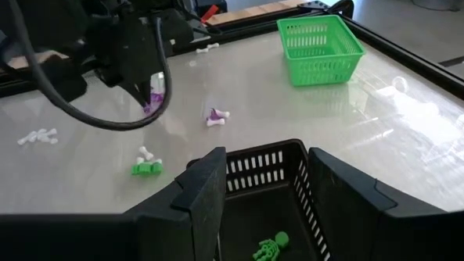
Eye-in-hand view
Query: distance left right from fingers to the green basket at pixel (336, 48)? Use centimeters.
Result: right 14.6 cm
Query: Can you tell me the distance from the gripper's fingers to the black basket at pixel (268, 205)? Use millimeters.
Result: approximately 160 mm
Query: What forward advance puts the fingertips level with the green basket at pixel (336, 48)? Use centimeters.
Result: approximately 37.5 cm
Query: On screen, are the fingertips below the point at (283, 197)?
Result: no
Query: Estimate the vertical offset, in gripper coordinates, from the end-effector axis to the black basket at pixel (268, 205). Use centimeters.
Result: down 11.6 cm
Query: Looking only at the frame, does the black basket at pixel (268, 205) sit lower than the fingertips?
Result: yes
